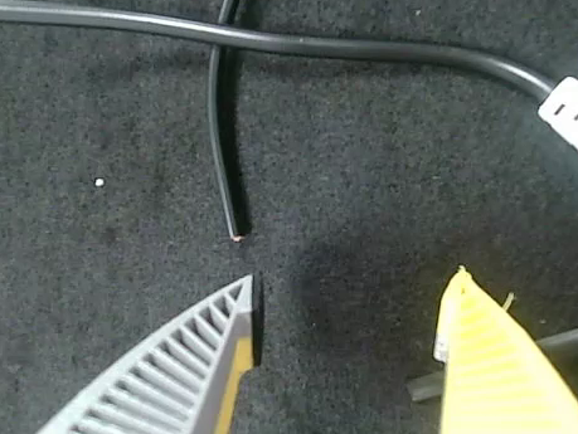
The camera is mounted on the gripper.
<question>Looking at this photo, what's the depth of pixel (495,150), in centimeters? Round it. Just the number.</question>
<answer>12</answer>
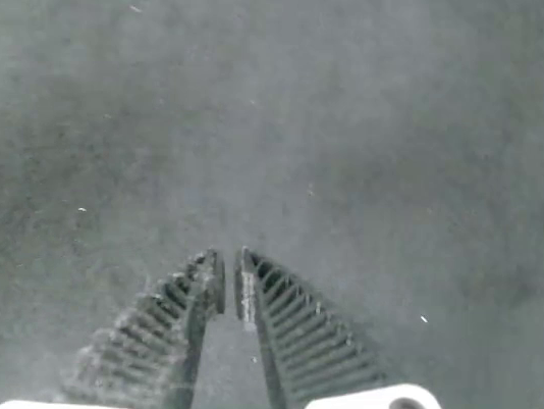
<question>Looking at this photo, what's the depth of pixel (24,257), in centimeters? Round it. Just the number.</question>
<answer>18</answer>
